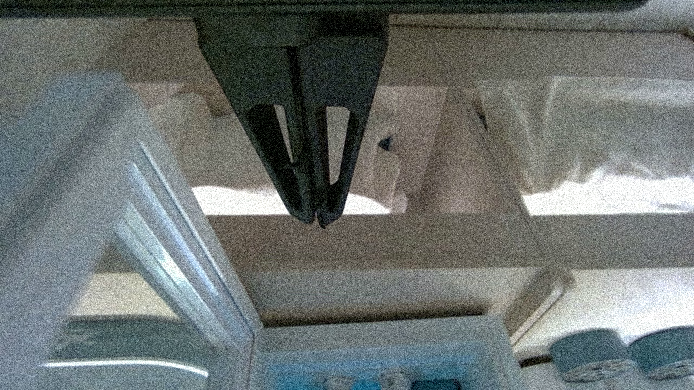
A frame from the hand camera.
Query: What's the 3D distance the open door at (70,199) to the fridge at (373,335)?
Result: about 42.4 centimeters
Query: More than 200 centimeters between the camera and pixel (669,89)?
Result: no
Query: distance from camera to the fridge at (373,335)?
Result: about 49.9 centimeters
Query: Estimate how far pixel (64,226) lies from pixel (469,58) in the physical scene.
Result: about 97.1 centimeters
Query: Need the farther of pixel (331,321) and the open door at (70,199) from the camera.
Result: pixel (331,321)
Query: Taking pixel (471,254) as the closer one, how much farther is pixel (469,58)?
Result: about 46.7 centimeters
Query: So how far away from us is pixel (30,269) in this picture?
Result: about 14.2 centimeters
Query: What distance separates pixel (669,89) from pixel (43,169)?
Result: about 117.3 centimeters
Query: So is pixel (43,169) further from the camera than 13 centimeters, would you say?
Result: yes
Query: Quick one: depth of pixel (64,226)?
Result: about 16.2 centimeters
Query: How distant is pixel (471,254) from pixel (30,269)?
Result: about 44.0 centimeters
